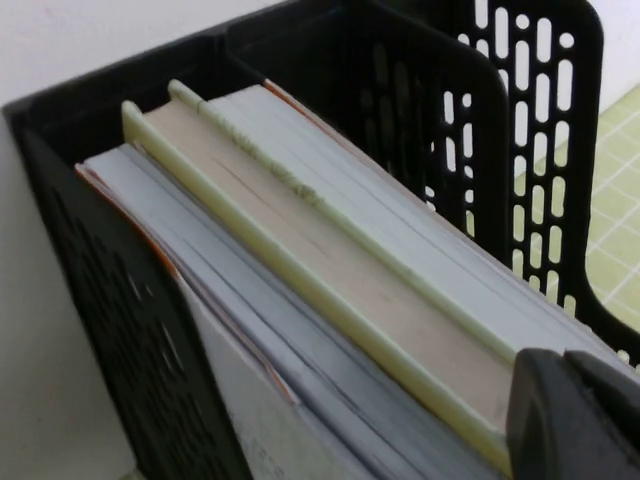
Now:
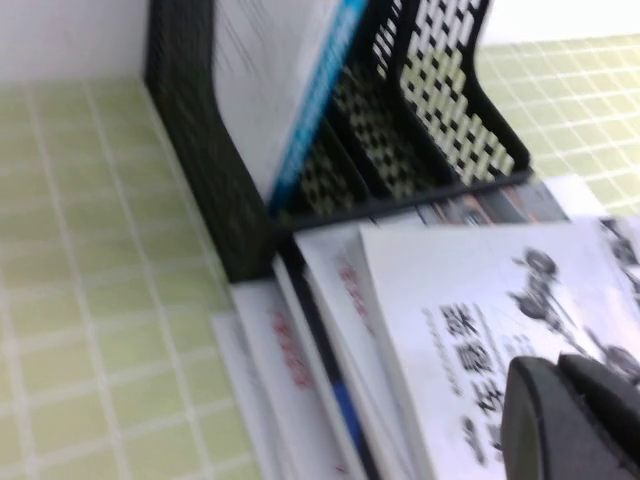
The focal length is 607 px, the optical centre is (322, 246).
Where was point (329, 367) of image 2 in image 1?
out of view
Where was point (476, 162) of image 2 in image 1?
hidden
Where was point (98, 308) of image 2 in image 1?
out of view
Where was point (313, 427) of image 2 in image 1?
out of view
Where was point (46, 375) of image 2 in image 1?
out of view
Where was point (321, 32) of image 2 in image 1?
out of view
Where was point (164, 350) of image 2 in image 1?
out of view
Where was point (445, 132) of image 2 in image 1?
hidden
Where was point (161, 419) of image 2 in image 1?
out of view
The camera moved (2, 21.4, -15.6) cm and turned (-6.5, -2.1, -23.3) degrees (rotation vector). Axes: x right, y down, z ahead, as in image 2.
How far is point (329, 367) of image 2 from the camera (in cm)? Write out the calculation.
Match in image 1: out of view, so can't triangulate
Estimated depth ≈ 39.2 cm
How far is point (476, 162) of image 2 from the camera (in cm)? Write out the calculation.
Match in image 1: hidden, so can't triangulate
Estimated depth ≈ 57.0 cm
